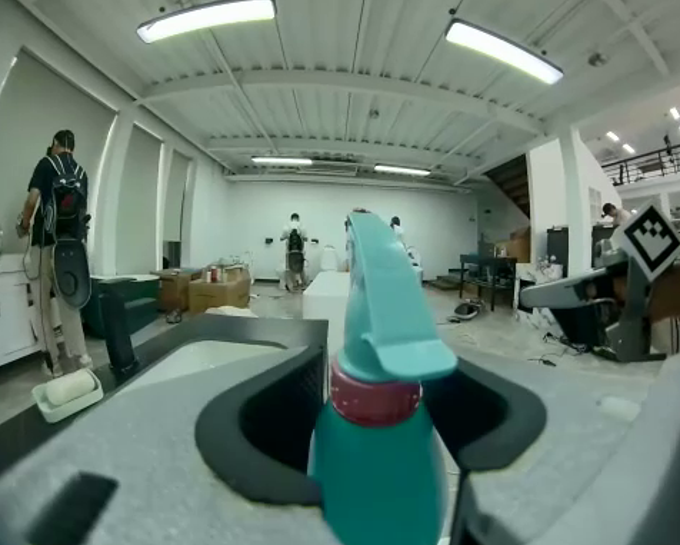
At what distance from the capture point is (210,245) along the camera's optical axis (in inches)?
174.23

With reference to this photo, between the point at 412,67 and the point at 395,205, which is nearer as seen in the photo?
the point at 412,67

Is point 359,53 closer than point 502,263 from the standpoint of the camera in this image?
Yes

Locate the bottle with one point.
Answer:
(376, 467)

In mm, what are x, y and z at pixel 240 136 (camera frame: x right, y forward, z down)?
(-1904, 3395, -2408)

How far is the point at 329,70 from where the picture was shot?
1.775m

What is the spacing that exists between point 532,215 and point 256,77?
4.325 m

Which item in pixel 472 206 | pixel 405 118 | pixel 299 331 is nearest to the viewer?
pixel 299 331

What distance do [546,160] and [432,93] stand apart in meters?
2.333

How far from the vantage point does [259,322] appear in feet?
2.374

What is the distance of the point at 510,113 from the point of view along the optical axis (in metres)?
1.830

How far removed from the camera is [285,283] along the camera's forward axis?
4.576 meters

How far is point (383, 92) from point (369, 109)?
720 millimetres

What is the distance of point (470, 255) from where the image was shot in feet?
12.097

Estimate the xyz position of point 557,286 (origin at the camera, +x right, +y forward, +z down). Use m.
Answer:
(0.232, 0.166, 0.024)

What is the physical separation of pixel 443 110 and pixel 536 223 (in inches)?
91.53

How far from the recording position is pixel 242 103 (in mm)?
2413

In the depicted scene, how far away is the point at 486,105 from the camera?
182.1cm
